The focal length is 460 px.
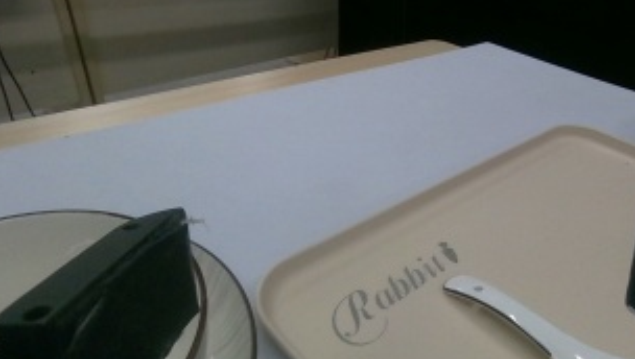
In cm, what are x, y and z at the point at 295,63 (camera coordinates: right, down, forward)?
(-8.2, -45.9, 183.5)

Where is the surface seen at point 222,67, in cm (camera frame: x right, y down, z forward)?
(-32.9, -39.2, 165.2)

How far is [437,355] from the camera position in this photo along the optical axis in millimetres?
217

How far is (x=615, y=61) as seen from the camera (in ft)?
3.27

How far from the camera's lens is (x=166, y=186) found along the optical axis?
336 mm

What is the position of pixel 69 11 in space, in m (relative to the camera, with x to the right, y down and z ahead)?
(-0.657, -0.449, 1.299)

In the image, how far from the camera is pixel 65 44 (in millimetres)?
1318

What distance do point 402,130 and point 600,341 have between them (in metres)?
0.25

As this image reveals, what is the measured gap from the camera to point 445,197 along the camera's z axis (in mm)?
331

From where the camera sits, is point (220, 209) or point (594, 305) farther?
point (220, 209)

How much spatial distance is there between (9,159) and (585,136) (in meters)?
0.49

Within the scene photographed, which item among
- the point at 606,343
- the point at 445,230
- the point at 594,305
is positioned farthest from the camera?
the point at 445,230

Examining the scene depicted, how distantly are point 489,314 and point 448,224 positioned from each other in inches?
3.12

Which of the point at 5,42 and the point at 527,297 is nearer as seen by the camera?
the point at 527,297

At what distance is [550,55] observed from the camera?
113.6 cm

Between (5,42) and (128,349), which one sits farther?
(5,42)

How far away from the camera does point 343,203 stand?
1.070 ft

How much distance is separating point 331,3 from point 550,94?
1435 mm

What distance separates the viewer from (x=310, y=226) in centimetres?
30.4

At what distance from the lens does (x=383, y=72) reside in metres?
0.56

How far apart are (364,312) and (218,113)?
26.8cm

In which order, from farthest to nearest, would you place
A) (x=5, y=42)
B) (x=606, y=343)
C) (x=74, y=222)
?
(x=5, y=42) > (x=606, y=343) > (x=74, y=222)

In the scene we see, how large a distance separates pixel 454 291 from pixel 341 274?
0.07m
